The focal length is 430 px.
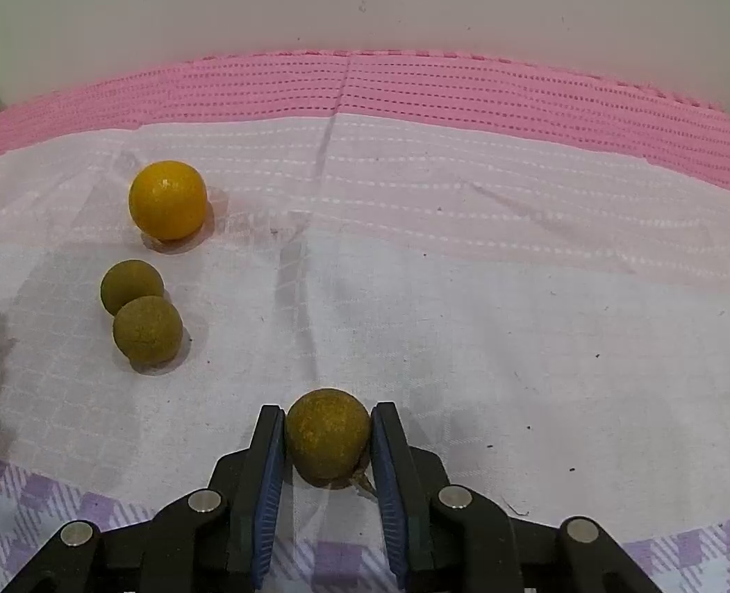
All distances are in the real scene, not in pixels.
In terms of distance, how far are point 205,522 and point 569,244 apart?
0.619 feet

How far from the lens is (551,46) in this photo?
33.9cm

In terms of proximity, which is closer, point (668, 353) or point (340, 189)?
point (668, 353)

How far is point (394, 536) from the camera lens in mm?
77

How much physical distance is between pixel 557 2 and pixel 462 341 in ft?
1.20

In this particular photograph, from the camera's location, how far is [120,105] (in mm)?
301

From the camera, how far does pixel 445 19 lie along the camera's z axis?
1.091ft

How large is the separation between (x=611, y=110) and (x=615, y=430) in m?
0.31

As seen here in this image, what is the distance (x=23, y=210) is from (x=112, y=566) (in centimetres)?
25.0

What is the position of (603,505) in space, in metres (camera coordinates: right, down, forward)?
(0.078, 0.065, 0.110)

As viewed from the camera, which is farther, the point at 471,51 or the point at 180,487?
the point at 471,51

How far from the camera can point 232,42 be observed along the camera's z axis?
349 millimetres

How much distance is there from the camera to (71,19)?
302mm

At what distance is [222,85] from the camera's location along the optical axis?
0.31 meters

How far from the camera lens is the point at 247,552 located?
0.208ft

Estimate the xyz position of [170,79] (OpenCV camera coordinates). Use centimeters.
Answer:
(-17.3, -20.2, 32.6)

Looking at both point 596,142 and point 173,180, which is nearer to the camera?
point 173,180
